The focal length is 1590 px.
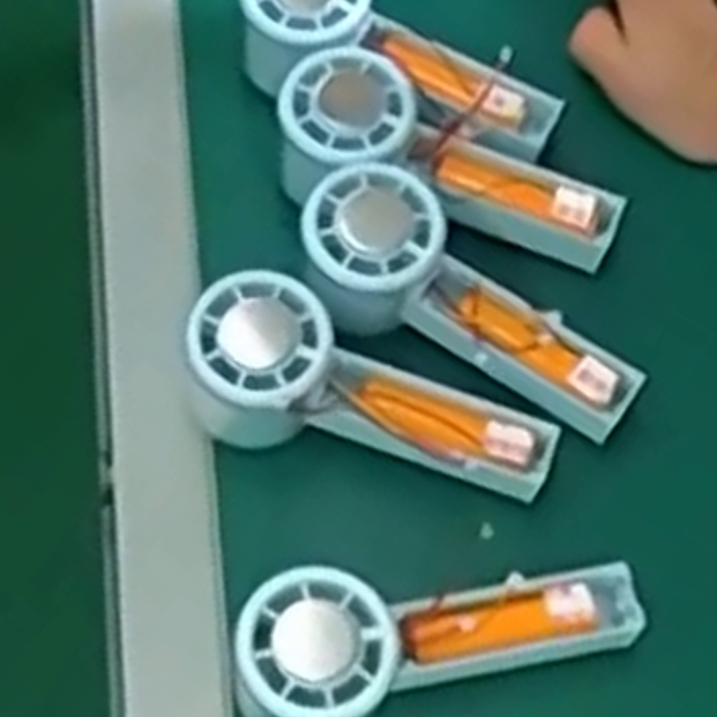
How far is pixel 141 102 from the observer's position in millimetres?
746

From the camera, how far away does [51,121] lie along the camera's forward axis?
88.8cm

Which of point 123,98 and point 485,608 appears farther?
point 123,98

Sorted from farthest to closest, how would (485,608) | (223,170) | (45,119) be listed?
1. (45,119)
2. (223,170)
3. (485,608)

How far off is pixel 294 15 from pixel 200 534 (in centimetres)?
23.0

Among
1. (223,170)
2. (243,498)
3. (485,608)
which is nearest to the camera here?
(485,608)

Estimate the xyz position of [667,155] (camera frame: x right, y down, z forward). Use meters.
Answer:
(0.137, -0.090, 0.715)

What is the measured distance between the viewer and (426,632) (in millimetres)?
591

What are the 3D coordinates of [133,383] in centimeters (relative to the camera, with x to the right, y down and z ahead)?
(-9.7, 1.1, 68.0)

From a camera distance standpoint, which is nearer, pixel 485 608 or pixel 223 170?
pixel 485 608

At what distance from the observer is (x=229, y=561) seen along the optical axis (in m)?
0.649

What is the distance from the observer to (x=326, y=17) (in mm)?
694

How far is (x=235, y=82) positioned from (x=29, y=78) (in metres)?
0.192

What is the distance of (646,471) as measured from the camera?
0.657 m

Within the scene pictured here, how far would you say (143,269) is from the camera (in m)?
0.706

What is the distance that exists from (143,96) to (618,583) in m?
0.320

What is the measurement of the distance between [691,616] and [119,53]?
37.0 centimetres

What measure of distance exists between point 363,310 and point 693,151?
0.168 m

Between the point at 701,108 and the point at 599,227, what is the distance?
0.076m

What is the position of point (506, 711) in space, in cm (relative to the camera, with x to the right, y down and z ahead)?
(5.7, 13.7, 62.3)

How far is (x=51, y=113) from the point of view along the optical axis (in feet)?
2.917

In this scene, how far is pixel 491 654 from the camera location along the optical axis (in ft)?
1.952

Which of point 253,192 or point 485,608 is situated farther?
point 253,192
